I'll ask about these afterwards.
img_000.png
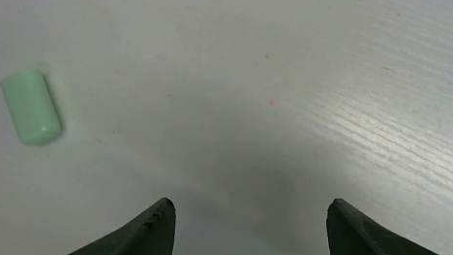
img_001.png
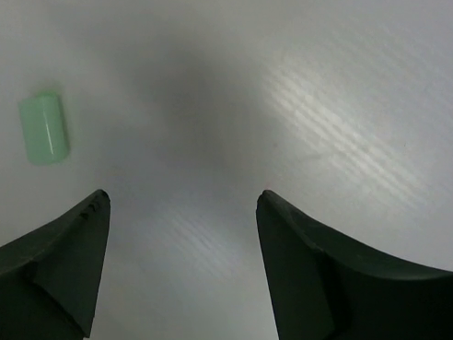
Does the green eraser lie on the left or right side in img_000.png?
left
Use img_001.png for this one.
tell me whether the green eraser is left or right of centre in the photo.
left
